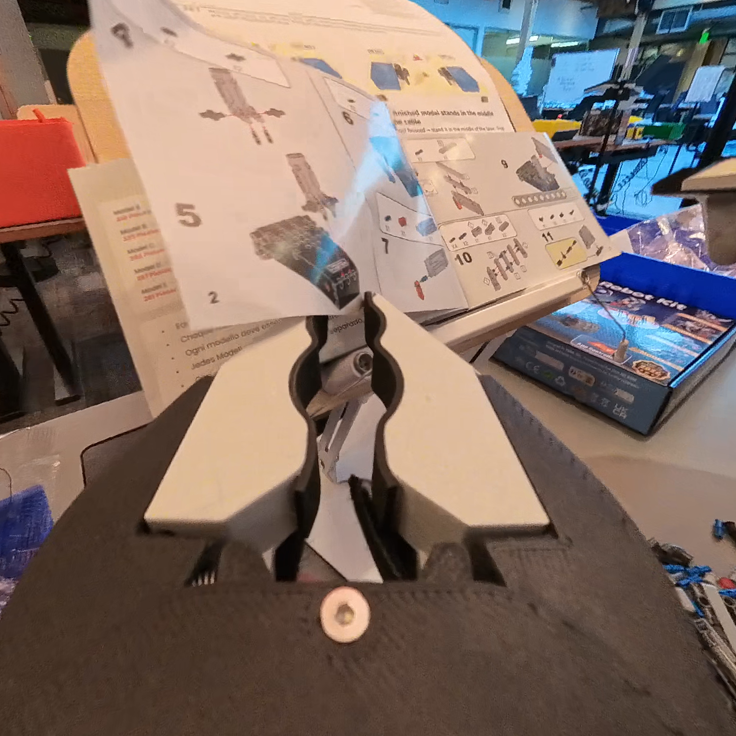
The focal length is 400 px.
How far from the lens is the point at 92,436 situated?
0.384 metres

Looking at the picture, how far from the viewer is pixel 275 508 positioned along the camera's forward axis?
0.226 feet

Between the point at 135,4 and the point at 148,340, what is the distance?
0.375 feet

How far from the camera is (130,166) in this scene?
17.0cm

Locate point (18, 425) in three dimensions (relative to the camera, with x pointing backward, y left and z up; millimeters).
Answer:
(-1395, 1274, -203)

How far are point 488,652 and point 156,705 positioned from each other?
0.037m

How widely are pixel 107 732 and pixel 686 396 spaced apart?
1.860 feet

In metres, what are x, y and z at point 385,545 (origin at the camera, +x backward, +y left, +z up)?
(-0.249, -0.010, -0.105)

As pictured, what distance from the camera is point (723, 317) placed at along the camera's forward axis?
0.497 metres

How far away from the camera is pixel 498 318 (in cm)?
23.0

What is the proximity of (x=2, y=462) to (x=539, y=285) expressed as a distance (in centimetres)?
31.5

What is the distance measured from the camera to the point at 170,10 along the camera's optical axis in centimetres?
11.3

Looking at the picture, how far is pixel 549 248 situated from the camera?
292 millimetres

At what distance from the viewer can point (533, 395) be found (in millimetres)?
456

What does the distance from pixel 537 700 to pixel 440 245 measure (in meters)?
0.198

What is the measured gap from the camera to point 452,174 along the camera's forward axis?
263 millimetres

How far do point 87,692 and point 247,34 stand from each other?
0.993 ft

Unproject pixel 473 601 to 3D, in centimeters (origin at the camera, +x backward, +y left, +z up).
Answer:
(-5.3, -1.3, -2.9)
